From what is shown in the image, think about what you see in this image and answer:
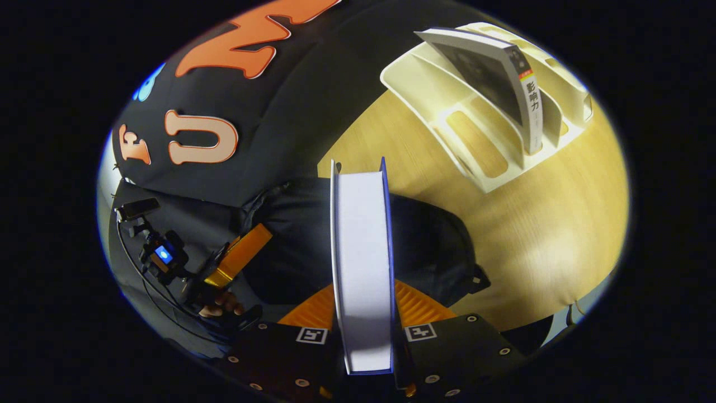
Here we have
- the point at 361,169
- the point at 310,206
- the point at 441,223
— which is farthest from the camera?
the point at 361,169

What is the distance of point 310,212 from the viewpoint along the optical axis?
217mm

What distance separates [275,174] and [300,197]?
26.39 inches

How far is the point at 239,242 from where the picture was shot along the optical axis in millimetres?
173

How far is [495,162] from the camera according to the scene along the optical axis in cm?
24.3

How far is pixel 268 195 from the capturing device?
0.614 ft

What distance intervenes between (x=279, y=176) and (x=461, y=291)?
85.6cm

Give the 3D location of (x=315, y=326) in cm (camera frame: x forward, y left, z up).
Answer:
(7.6, 2.4, -7.4)

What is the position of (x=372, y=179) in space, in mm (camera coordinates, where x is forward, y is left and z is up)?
(128, -10, 22)

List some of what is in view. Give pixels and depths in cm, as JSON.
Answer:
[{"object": "white bookshelf", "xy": [448, 112], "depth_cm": 31.2}, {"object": "book", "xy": [360, 263], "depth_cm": 11.2}]

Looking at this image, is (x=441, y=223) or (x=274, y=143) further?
(x=274, y=143)

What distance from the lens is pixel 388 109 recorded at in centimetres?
47.9

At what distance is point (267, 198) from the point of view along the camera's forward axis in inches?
7.35

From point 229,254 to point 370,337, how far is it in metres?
0.180

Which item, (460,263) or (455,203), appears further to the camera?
(455,203)

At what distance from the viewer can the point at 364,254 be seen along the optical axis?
0.113m

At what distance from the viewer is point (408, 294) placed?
11.0 centimetres

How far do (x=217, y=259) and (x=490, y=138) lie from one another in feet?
1.581
